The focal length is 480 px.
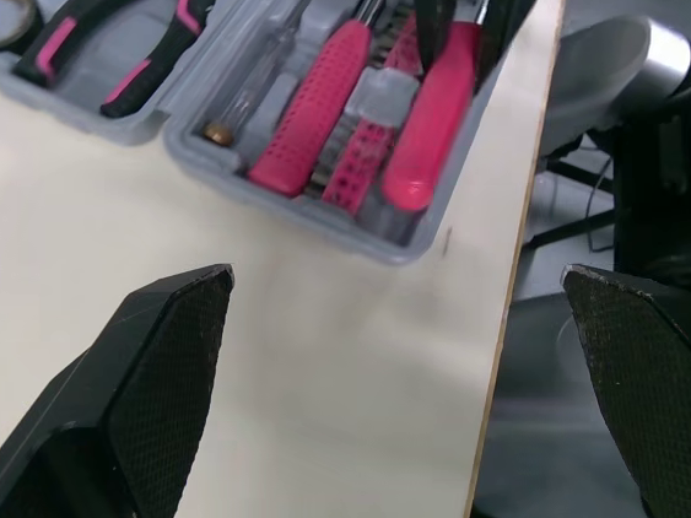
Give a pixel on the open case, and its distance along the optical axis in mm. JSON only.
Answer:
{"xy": [330, 216], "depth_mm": 190}

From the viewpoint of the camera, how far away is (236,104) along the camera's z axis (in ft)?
0.686

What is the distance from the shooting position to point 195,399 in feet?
0.262

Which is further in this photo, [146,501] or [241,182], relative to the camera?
[241,182]

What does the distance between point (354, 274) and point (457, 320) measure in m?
0.047

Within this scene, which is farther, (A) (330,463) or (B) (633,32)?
(B) (633,32)

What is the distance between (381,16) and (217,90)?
9.3cm

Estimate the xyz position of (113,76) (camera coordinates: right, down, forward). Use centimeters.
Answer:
(-10.0, -7.9, 20.5)

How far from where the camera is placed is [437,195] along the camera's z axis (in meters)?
0.196

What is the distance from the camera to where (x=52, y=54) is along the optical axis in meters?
0.199

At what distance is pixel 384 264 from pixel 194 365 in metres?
0.129

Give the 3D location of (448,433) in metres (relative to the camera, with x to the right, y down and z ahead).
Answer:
(0.039, 0.066, 0.183)

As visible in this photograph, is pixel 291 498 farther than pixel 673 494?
Yes

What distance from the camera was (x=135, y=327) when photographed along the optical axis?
6.8 cm

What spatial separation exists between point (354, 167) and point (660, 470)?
0.155 metres

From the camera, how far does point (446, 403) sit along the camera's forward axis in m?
0.186

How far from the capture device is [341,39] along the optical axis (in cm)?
21.8

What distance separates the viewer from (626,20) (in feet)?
1.126
